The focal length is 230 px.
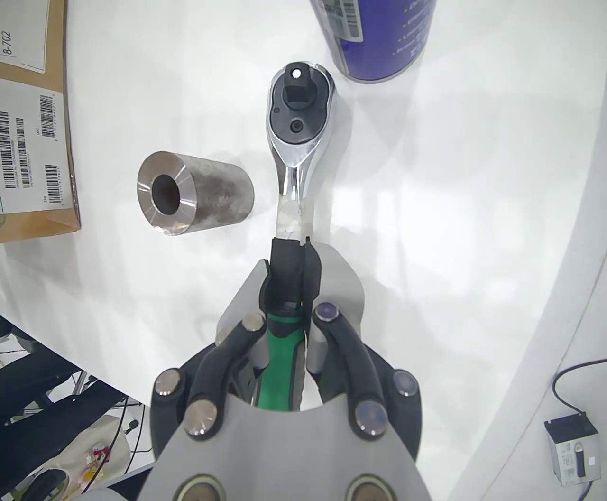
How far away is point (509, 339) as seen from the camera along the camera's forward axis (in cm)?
11.4

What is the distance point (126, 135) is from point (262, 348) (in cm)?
19.4

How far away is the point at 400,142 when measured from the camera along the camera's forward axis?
111 millimetres

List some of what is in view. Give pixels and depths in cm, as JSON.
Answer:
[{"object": "steel cylinder", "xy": [195, 193], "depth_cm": 10.3}, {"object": "blue can", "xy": [379, 32], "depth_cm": 7.2}, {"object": "ratchet wrench", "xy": [297, 142], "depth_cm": 9.9}]

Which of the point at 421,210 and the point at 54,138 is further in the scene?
the point at 54,138

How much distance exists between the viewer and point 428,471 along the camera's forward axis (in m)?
0.146

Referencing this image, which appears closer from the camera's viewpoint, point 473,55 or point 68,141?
point 473,55

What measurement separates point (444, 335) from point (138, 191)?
181 mm

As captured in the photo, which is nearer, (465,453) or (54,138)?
(465,453)

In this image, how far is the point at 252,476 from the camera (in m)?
0.047

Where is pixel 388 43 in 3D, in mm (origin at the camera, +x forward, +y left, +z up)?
(79, -33, 75)

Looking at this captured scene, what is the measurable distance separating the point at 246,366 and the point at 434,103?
0.451 feet

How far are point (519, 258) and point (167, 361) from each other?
28.3 cm

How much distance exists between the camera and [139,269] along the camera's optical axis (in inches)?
7.98

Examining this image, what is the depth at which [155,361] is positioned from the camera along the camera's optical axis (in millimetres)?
227

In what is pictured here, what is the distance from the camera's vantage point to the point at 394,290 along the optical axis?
13.0cm

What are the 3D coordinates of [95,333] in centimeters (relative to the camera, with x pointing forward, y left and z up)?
(26.0, 24.0, -10.3)

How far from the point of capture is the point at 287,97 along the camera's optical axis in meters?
0.091
